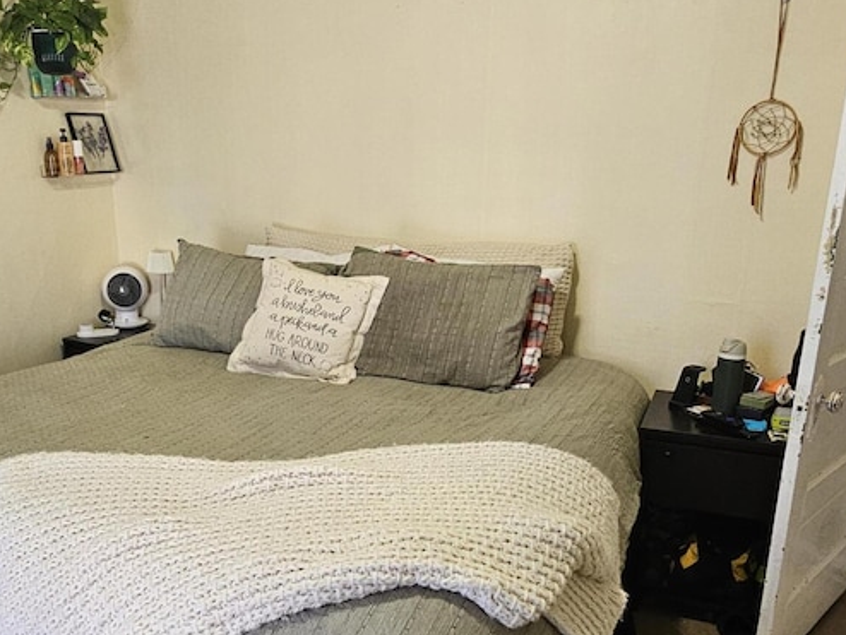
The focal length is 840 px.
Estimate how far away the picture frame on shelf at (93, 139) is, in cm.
354.3
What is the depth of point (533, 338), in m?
2.588
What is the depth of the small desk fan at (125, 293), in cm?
357.6
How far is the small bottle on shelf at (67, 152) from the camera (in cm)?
336.5
